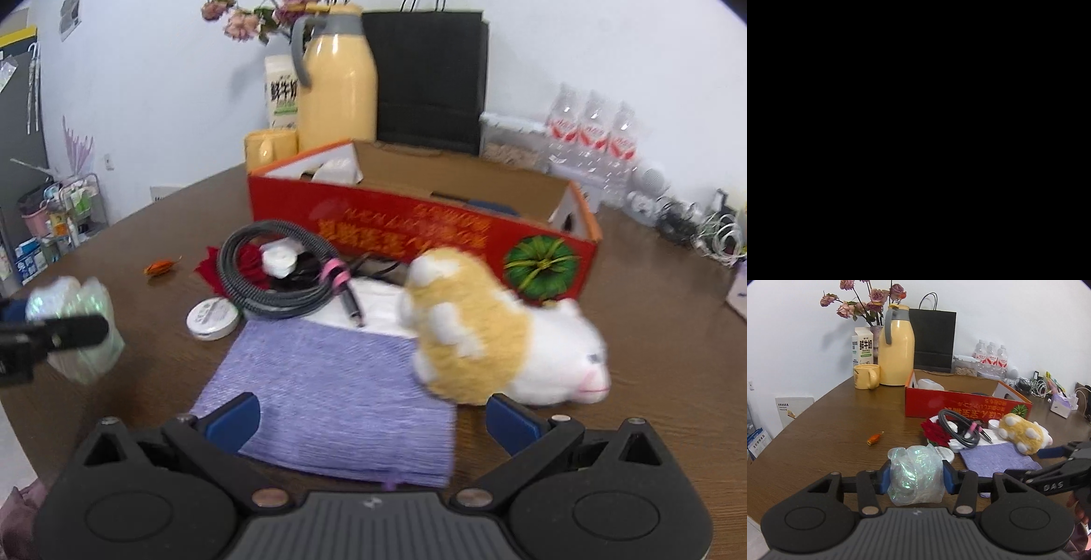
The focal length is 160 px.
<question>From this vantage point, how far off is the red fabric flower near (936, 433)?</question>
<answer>257 mm</answer>
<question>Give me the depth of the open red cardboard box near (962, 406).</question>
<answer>344 mm</answer>
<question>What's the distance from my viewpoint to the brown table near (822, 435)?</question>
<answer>281 mm</answer>
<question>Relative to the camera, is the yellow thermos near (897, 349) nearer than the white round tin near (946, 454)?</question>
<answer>no</answer>
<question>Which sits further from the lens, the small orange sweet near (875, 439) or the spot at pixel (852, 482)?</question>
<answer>the small orange sweet near (875, 439)</answer>
